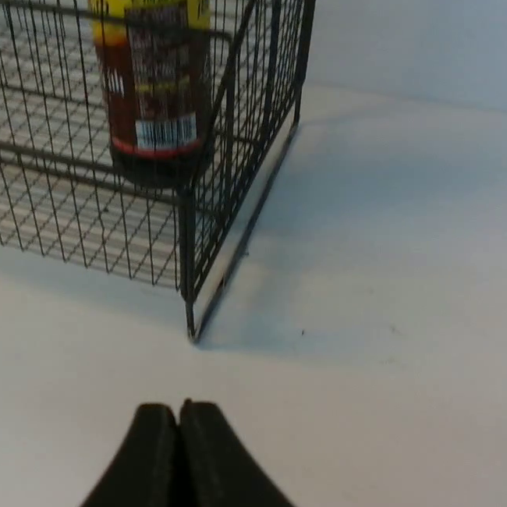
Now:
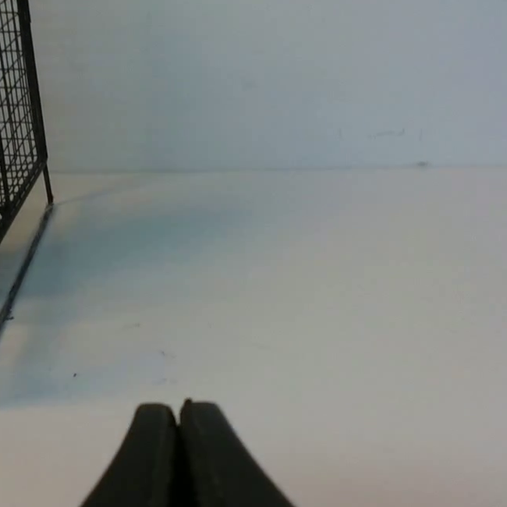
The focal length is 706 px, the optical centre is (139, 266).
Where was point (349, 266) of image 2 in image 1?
out of view
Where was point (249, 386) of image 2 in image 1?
[473, 385]
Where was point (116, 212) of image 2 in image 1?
[362, 146]
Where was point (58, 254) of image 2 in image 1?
[298, 188]
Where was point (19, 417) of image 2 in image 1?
[249, 365]
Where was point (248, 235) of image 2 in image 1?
[502, 202]
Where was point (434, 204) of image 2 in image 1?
out of view
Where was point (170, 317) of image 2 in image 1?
[403, 288]
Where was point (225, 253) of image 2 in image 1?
[472, 221]
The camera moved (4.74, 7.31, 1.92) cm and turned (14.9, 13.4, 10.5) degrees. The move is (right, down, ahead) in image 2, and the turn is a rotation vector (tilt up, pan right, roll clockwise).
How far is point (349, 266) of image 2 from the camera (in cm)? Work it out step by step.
Same point in image 1: out of view, so can't triangulate
Depth ~ 44.4 cm
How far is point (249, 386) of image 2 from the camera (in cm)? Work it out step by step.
Same point in image 1: (473, 385)
Lens distortion: small
With the camera's turn undone = (473, 385) rotated by (-14.9, -13.4, -10.5) degrees = (335, 518)
Shift in y = 518 - 386 = 132 px
Pixels from centre = 518 - 266 = 252 px
Depth = (focal length * move down - pixels from centre * move ahead) / shift = (706 * 7.31 - 252 * 1.92) / 132 = (5160.86 - 483.84) / 132 = 4677.02 / 132 = 35.4 cm
